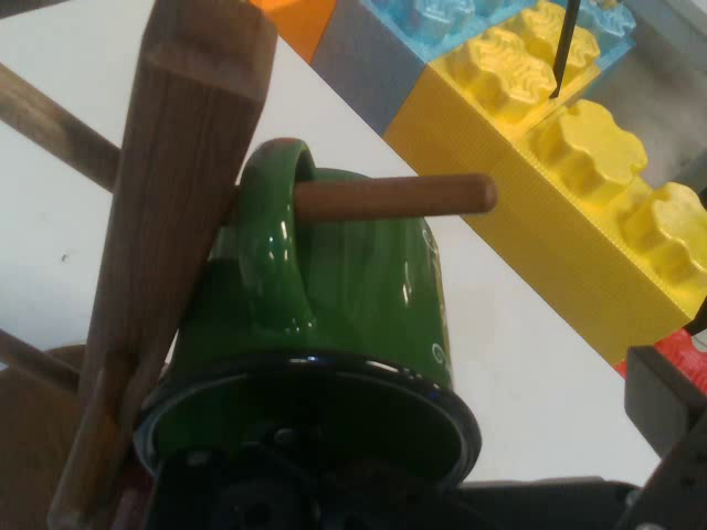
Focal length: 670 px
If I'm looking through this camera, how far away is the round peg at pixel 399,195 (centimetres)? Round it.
14 cm.
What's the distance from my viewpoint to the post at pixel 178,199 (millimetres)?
139 mm.
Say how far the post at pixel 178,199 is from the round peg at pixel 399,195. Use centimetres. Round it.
5 cm.
